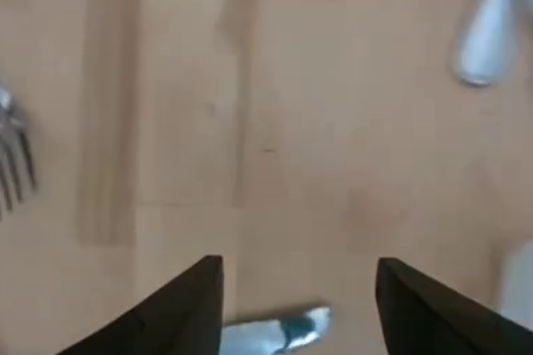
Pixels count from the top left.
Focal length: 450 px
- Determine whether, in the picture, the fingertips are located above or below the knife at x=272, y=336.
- In the picture, the fingertips are above the knife at x=272, y=336.
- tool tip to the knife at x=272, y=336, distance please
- 10.3 cm away.
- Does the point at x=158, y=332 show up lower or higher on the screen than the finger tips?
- In the photo, the point at x=158, y=332 appears lower than the finger tips.
